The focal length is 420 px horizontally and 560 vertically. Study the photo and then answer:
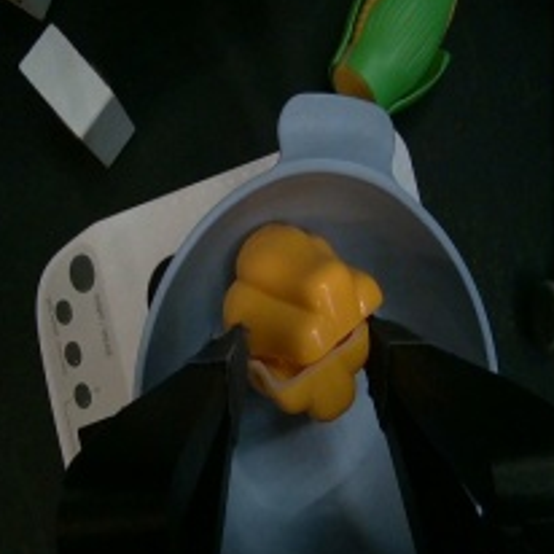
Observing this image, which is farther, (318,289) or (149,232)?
(149,232)

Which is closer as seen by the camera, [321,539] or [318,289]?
[318,289]

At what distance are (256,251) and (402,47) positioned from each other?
0.10 metres

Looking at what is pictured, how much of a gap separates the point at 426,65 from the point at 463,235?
2.76 inches

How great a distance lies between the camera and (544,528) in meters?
0.07

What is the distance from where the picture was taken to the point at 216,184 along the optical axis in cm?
18.8

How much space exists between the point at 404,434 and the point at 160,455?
0.225 feet

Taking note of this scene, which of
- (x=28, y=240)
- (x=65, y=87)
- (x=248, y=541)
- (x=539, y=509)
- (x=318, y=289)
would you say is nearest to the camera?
(x=539, y=509)

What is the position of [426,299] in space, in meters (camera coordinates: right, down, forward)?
(0.055, 0.006, 0.154)

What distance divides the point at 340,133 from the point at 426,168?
10.7 cm

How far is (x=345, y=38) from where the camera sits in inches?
7.68

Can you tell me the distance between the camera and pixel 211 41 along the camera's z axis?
0.22 metres

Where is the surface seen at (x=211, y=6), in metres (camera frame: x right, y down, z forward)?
(-0.035, -0.107, 0.224)

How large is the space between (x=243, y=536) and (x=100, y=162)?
5.99 inches

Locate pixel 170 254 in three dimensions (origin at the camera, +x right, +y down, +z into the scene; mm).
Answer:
(-46, -7, 183)

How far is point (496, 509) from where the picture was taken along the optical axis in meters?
0.07

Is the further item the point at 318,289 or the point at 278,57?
the point at 278,57

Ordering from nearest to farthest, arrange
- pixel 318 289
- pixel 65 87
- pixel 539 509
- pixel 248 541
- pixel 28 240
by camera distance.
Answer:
pixel 539 509, pixel 318 289, pixel 248 541, pixel 65 87, pixel 28 240

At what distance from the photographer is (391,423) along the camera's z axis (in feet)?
0.40

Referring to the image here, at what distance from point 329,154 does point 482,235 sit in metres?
0.13

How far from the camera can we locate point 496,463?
7.0cm

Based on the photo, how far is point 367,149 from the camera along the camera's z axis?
13.6cm

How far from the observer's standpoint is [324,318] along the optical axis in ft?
0.40
